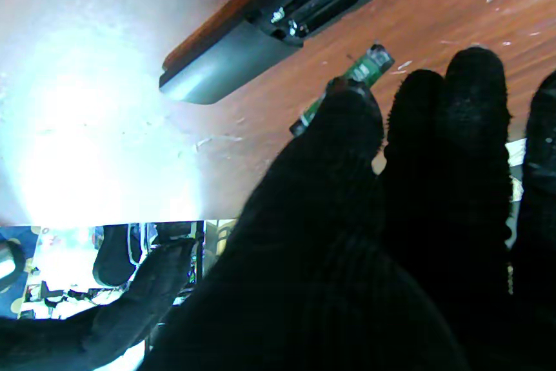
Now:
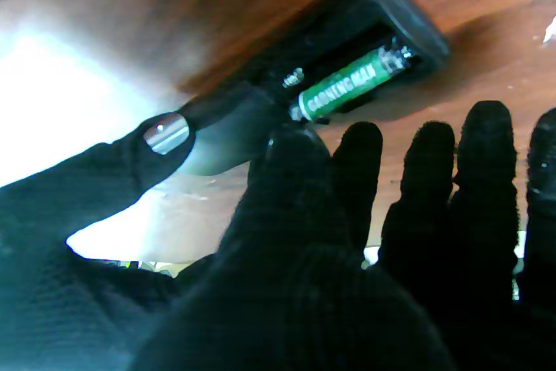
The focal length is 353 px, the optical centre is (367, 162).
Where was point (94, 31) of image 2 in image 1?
[137, 3]
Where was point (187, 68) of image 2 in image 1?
[200, 19]
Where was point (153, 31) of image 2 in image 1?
out of view
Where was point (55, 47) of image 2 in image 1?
[115, 20]
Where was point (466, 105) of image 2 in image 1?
[407, 13]
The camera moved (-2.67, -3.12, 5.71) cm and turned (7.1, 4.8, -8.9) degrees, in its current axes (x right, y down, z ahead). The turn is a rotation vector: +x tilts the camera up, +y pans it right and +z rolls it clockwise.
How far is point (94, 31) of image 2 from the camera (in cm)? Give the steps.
Same point in image 1: (137, 3)
Lens distortion: small
Without the rotation = (137, 3) rotated by (-7.1, -4.8, 8.9) degrees = (131, 10)
Shift in x = 131 - 94 = 37 px
Pixels from centre = 131 - 367 = -236 px
Depth = (focal length · move right - pixels from centre · move ahead) / shift = (353 · (-2.67) - (-236) · 5.71) / 37 = (-942.51 - (-1347.56)) / 37 = 405.05 / 37 = 10.9 cm
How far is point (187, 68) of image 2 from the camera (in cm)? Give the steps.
Same point in image 1: (200, 19)
Lens distortion: small
Without the rotation = (200, 19) rotated by (-7.1, -4.8, 8.9) degrees = (192, 37)
Shift in y = 37 - 68 = -31 px
Pixels from centre = 37 - 162 = -125 px
Depth = (focal length · move down - pixels from centre · move ahead) / shift = (353 · (-3.12) - (-125) · 5.71) / (-31) = (-1101.36 - (-713.75)) / (-31) = -387.61 / (-31) = 12.5 cm
